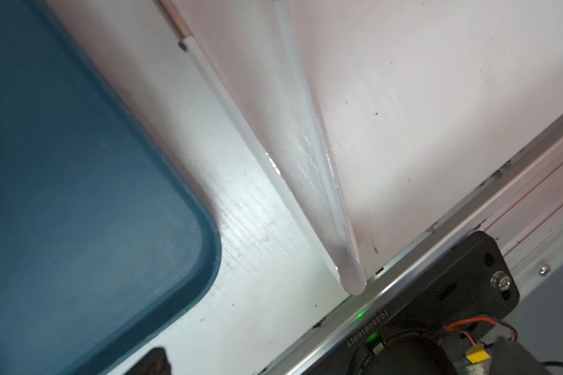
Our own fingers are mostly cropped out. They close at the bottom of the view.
[request] Measure the sideways offset of the blue tray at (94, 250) from the jaws. Tell me briefly.
[reply] Something like 0.113 m to the left.
[request] From the tips of the fingers, how far forward along the approach axis is the blue tray? Tell me briefly.
[reply] 0.070 m along the approach axis.
